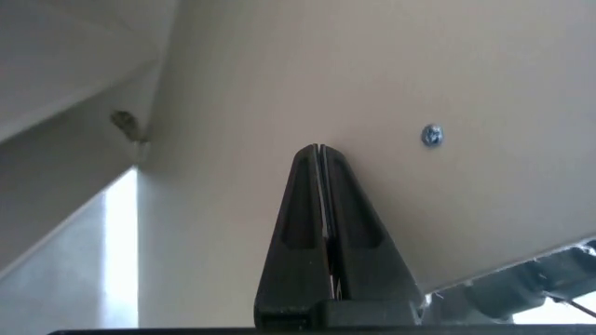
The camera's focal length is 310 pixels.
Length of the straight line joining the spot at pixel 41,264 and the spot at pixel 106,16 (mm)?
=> 448
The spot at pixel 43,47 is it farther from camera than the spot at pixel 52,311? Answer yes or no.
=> No.
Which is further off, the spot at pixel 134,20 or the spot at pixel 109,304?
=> spot at pixel 109,304
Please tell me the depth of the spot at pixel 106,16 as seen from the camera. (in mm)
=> 389
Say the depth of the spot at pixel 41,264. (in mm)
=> 537
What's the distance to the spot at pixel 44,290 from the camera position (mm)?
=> 520
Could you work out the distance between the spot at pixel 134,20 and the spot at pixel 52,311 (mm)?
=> 494
